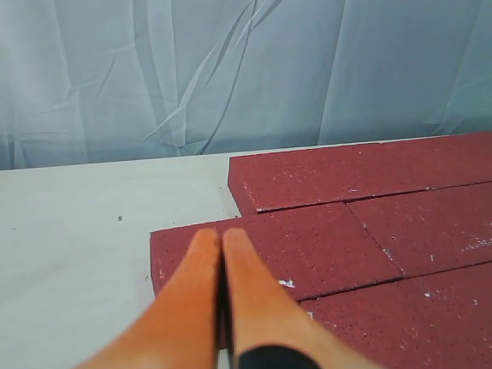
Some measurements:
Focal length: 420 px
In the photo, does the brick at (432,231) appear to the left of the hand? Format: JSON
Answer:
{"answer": false}
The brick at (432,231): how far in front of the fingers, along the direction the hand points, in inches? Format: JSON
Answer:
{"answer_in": 12.4}
